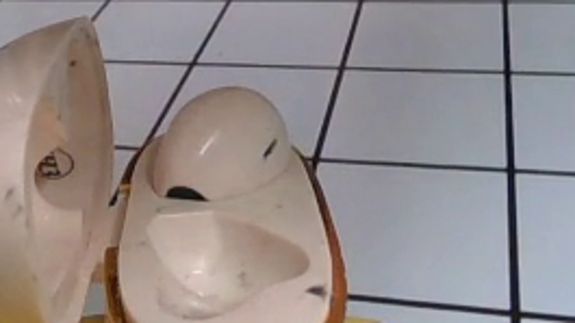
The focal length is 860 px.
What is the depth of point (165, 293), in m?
0.076
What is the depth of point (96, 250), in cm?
8.8
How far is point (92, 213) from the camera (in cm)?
9.3
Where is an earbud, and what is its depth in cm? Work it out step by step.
Pixel: (226, 146)
Opposite edges: (155, 160), (286, 128)
Apparent span = √((286 - 155)² + (160 - 128)²) = 135 px
Real span ≈ 1.6 cm
Distance = focal length × real span / apparent span = 860 × 1.6 / 135 = 10.2 cm
